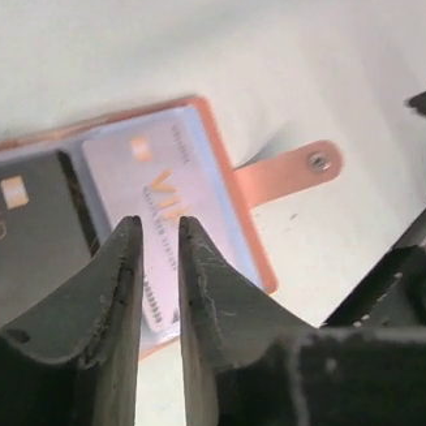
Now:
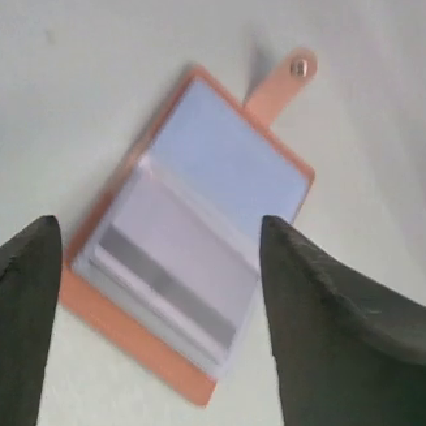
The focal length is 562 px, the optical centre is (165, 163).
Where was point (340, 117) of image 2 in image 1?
[266, 24]
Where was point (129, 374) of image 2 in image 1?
hidden
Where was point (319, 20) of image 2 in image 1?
out of view
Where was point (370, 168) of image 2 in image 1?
[308, 80]
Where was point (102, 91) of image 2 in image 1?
out of view
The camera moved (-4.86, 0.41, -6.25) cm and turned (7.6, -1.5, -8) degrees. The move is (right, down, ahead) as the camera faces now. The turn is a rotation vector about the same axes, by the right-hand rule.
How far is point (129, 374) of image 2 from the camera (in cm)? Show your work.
In image 1: hidden, so can't triangulate
Depth: about 26.2 cm
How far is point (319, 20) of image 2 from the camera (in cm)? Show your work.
In image 1: out of view, so can't triangulate
Depth: about 41.2 cm
